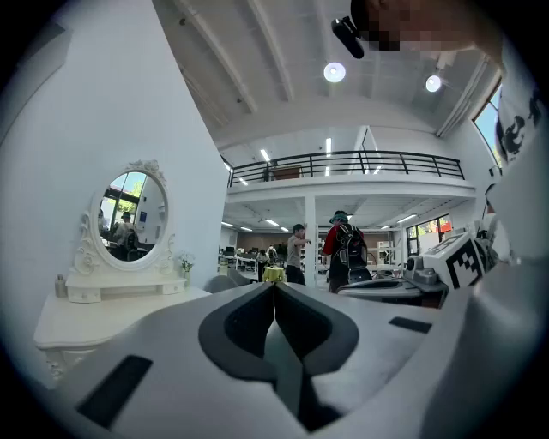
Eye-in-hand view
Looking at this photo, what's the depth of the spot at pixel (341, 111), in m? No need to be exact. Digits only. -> 3.16
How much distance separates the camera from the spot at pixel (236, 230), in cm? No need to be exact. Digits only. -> 646
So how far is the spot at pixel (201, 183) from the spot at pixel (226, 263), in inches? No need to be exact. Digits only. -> 225
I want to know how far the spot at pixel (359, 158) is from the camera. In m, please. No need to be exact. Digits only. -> 2.80
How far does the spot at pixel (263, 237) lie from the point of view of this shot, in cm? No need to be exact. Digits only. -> 635
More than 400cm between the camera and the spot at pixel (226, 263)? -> Yes.
